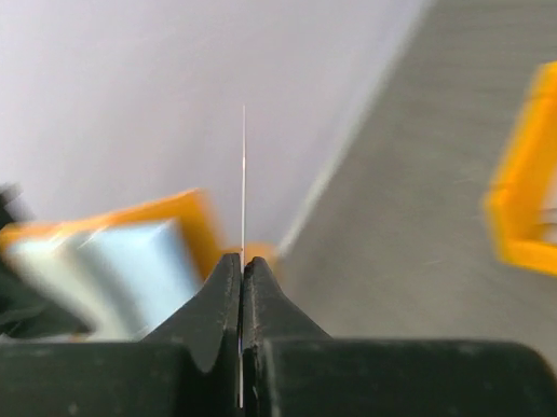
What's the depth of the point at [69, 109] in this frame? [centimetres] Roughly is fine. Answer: 66 centimetres
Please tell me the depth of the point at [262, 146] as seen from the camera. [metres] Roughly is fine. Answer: 0.80 metres
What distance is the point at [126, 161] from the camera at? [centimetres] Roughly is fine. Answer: 72 centimetres
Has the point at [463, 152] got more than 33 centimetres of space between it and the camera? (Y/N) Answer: Y
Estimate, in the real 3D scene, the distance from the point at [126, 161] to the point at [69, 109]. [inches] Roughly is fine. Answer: 4 inches
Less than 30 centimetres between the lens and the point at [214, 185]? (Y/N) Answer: N
